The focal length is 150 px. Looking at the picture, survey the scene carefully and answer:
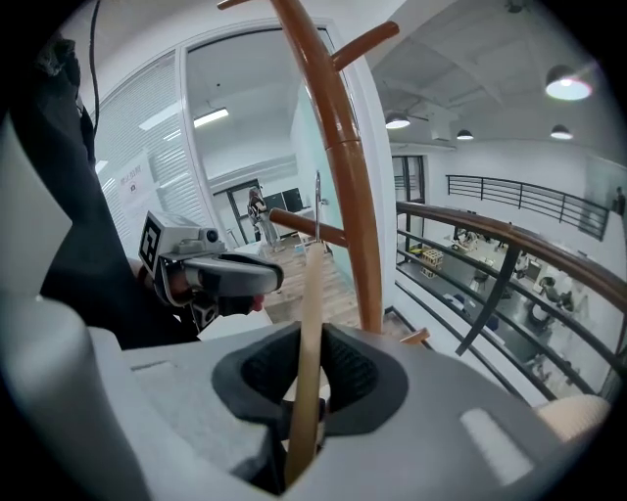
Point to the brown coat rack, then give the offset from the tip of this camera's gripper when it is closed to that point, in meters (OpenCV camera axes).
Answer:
(345, 166), offset (0.039, -0.138, 0.032)

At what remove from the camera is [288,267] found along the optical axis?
8.701 ft

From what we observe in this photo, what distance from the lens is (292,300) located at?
1.820 metres

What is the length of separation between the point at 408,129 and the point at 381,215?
4192 millimetres

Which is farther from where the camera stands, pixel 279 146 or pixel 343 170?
pixel 279 146

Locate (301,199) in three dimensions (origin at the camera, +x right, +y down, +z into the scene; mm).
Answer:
(-267, -1050, 3003)

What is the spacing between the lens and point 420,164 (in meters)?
4.049

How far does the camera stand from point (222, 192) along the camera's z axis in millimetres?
3213

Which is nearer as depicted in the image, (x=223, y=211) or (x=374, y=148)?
(x=374, y=148)

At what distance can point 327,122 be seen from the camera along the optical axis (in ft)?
0.404

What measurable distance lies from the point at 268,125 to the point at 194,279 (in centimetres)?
403.7

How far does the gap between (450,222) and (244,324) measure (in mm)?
1583

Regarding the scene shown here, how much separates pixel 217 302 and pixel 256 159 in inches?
148.58

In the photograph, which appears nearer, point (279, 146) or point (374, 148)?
point (374, 148)

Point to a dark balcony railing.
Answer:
(510, 235)

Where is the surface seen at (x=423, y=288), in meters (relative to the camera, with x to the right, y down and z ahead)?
(0.839, 0.300, 0.961)

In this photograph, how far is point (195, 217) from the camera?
2.289ft

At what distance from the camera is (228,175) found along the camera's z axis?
295.2cm

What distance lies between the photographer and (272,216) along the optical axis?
17.9 centimetres
